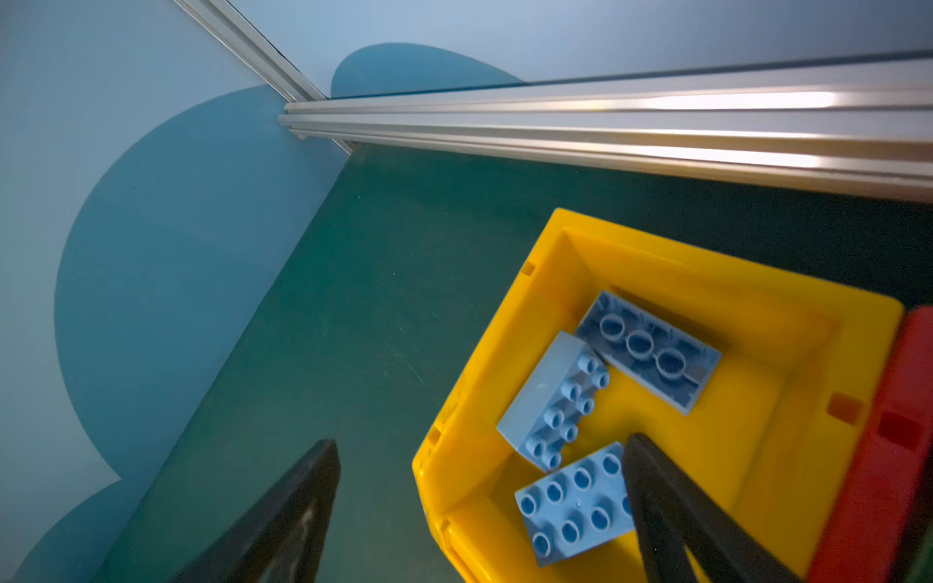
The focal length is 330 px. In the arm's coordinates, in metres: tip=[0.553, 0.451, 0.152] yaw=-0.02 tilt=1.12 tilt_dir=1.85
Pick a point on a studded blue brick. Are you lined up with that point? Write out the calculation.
Studded blue brick: pixel (555, 399)
Going straight down, the gripper lands at: (561, 471)
Error right in the picture ≈ 0.004 m
Error up in the picture ≈ 0.030 m
Picture right, in the arm's axes = (cos(yaw), sin(yaw)) = (cos(-0.02), sin(-0.02)) = (1.000, -0.020)
Picture up, in the arm's axes = (-sin(yaw), cos(yaw)) = (0.020, 1.000)
Move = error right × picture right + error up × picture up = 0.004 × (1.000, -0.020) + 0.030 × (0.020, 1.000) = (0.005, 0.030) m
Goal = tip + move = (0.553, 0.451) + (0.005, 0.030) = (0.558, 0.481) m
Length of the move = √(0.005² + 0.030²) = 0.030 m
Lined up (within 0.02 m)? 0.030 ≥ 0.02, so no
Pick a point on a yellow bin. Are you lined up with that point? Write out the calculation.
Yellow bin: pixel (802, 333)
Going straight down, the gripper lands at: (561, 471)
Error right in the picture ≈ 0.105 m
Error up in the picture ≈ 0.039 m
Picture right, in the arm's axes = (cos(yaw), sin(yaw)) = (cos(-0.02), sin(-0.02)) = (1.000, -0.020)
Picture up, in the arm's axes = (-sin(yaw), cos(yaw)) = (0.020, 1.000)
Move = error right × picture right + error up × picture up = 0.105 × (1.000, -0.020) + 0.039 × (0.020, 1.000) = (0.106, 0.037) m
Goal = tip + move = (0.553, 0.451) + (0.106, 0.037) = (0.659, 0.488) m
Length of the move = √(0.106² + 0.037²) = 0.112 m
Lined up (within 0.02 m)? 0.112 ≥ 0.02, so no
